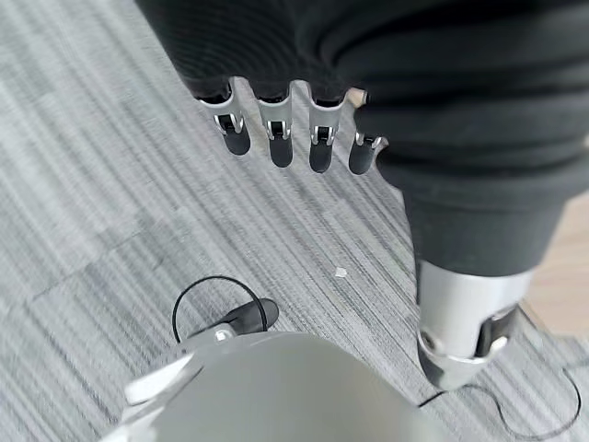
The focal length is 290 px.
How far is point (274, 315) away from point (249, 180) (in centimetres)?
30.8

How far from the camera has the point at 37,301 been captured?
0.552m

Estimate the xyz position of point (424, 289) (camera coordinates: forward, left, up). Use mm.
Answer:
(86, -36, -16)

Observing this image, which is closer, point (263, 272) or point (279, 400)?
point (279, 400)

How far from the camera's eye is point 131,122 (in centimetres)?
65.4

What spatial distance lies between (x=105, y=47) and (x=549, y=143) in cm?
91.1

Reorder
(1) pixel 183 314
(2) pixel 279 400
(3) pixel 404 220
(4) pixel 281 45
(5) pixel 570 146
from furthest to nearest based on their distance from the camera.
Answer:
(3) pixel 404 220, (1) pixel 183 314, (2) pixel 279 400, (4) pixel 281 45, (5) pixel 570 146

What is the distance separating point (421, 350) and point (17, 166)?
0.826 metres

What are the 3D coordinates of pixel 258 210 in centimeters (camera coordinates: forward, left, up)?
(65.3, 9.7, 5.9)

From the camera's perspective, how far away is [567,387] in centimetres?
76.0

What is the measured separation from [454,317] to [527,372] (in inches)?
35.41

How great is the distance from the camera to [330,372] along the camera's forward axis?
194 mm

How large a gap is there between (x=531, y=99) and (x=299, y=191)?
0.651 meters

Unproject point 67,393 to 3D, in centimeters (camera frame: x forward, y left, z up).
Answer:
(52.7, 42.5, -28.6)

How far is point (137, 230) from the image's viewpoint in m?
0.619

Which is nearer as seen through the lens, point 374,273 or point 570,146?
point 570,146

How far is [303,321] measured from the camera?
0.631m

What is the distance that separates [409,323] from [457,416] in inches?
9.08

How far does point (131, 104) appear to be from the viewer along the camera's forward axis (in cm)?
66.2

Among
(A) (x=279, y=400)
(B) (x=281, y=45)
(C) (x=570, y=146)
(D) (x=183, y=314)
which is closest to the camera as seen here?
(C) (x=570, y=146)

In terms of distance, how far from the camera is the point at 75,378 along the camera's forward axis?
535mm

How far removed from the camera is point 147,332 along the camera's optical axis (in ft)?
1.902

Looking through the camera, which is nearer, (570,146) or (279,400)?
(570,146)
